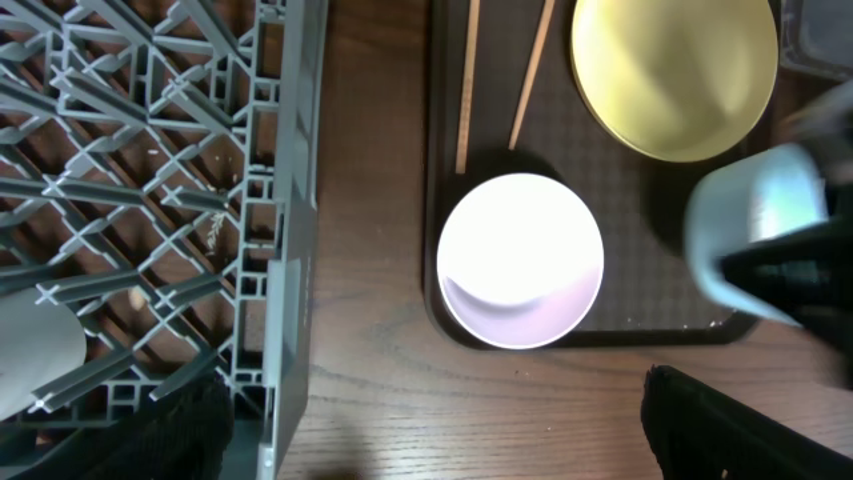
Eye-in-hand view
Is the gap between the fingertips and the grey dish rack at x=196, y=92 smaller than 0.53 meters? (yes/no)
Yes.
How far is the yellow plate at x=673, y=58 in front of your fingers, counting only the direction they point? (in m)
Around 0.322 meters.
Sideways move to line up with the yellow plate at x=673, y=58, please. (in m)
0.205 meters right.
Tool frame: the yellow plate at x=673, y=58's up/down offset from the tool axis? (in m)
0.052 meters up.
